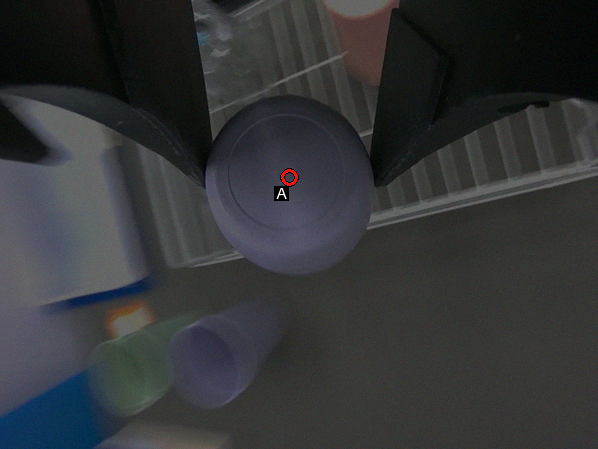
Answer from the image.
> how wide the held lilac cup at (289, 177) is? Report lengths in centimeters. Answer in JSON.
{"value_cm": 6}
